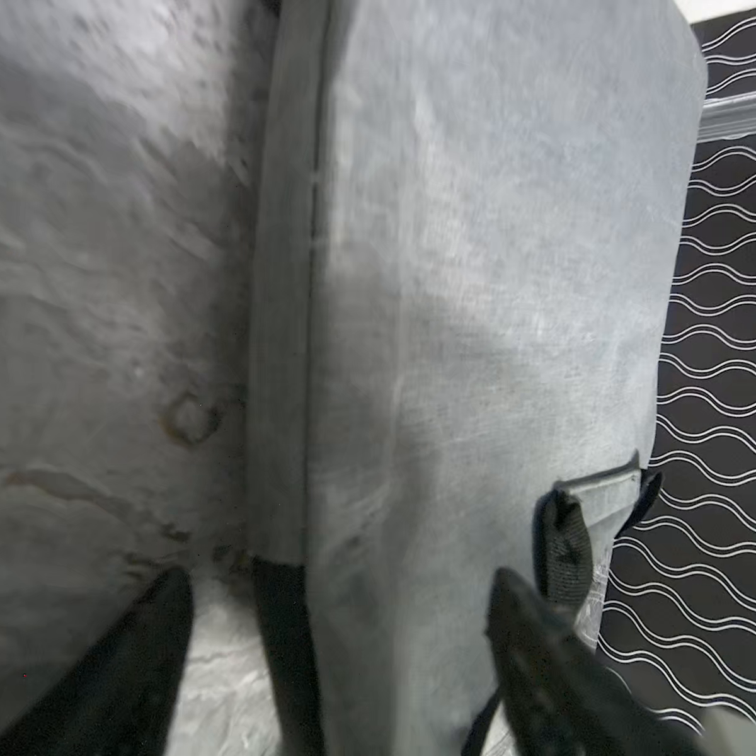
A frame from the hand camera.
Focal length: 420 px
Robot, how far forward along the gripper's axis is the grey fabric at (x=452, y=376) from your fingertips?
0.044 metres
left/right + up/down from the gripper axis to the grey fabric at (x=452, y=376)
right: 0.031 metres, up: 0.031 metres
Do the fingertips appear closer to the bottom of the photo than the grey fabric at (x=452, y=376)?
yes
